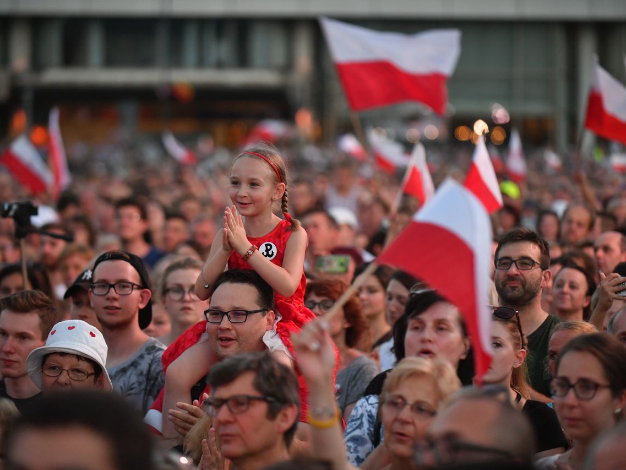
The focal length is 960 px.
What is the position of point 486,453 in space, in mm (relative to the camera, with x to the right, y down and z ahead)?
(563, 708, 3099)

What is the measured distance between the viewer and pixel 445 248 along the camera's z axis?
4005 millimetres

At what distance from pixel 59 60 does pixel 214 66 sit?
878 cm

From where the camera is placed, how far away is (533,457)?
3.26 metres

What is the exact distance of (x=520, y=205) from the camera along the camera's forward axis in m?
14.2

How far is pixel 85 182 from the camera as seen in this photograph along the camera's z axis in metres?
27.1

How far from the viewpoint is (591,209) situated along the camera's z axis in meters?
10.8

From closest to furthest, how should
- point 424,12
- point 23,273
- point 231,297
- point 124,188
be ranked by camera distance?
point 231,297
point 23,273
point 124,188
point 424,12

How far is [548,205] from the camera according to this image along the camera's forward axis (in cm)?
1597

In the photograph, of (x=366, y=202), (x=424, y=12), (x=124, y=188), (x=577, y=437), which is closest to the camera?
(x=577, y=437)

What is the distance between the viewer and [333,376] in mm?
4839

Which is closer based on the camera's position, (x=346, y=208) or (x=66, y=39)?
(x=346, y=208)

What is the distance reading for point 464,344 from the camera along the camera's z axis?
4.83 m

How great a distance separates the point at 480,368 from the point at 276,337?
5.63 feet

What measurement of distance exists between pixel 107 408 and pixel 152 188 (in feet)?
67.9

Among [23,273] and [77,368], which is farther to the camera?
[23,273]

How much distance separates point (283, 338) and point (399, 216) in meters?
5.18

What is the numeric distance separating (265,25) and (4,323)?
48.2 m

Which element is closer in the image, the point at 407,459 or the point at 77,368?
the point at 407,459

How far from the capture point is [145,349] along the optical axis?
20.1ft

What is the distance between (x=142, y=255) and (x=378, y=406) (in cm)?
643

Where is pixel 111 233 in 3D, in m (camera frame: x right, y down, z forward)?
(-2.84, -0.02, 13.55)

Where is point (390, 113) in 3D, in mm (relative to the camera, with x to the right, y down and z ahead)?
(3884, -6087, 47924)
